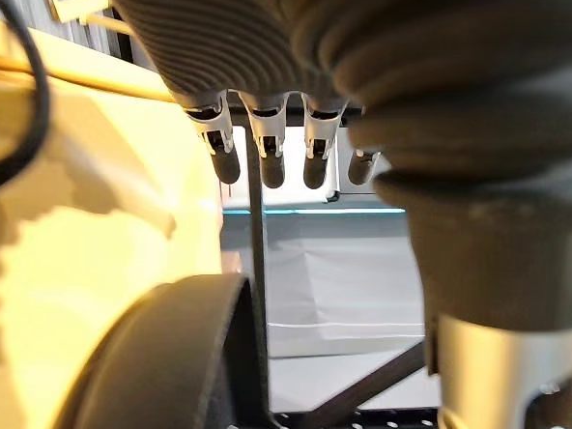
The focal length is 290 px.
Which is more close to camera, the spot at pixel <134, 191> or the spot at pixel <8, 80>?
the spot at pixel <8, 80>

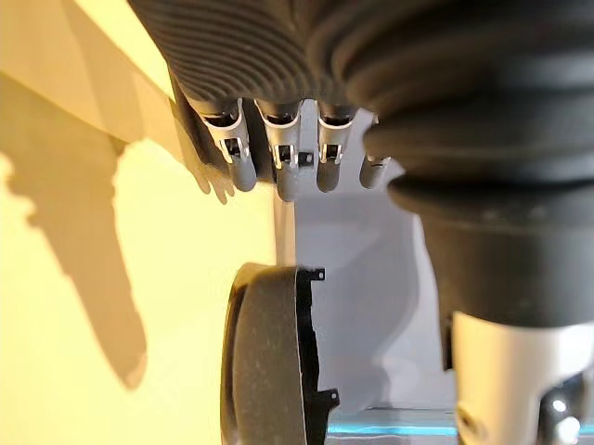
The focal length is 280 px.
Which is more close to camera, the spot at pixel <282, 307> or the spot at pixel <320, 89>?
the spot at pixel <320, 89>

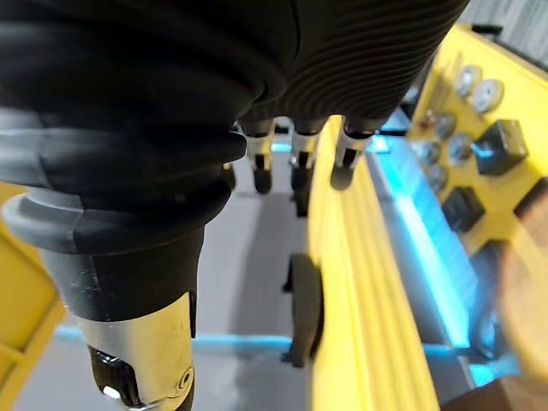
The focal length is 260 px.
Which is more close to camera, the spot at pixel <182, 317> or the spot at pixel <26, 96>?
the spot at pixel <26, 96>

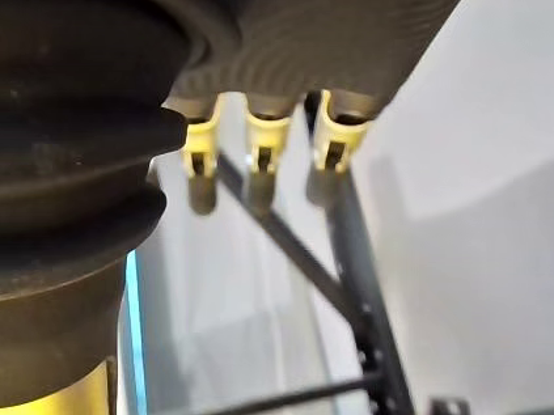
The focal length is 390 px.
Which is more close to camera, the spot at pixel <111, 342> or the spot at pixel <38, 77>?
the spot at pixel <38, 77>

